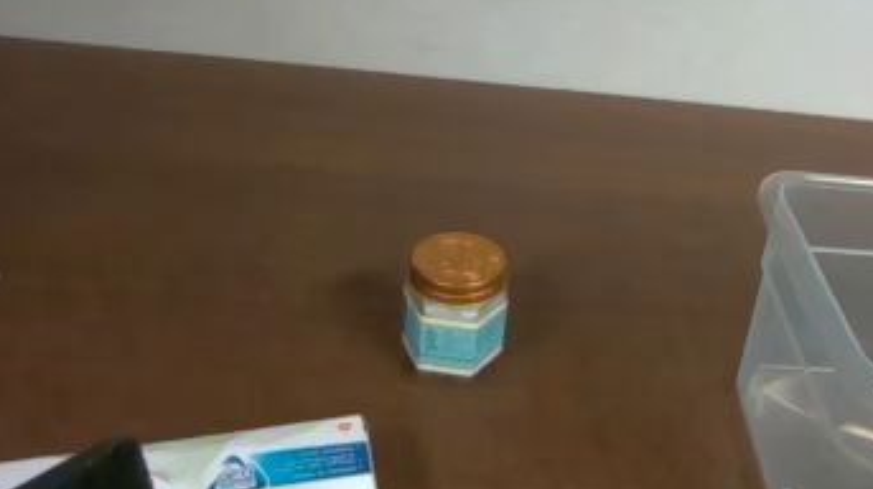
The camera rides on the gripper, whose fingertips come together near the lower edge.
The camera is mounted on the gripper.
- Robot self-check: advance 90 mm in gripper direction; still short of the jar?
A: Yes B: No
- A
- am i left of the jar
A: Yes B: No
- B
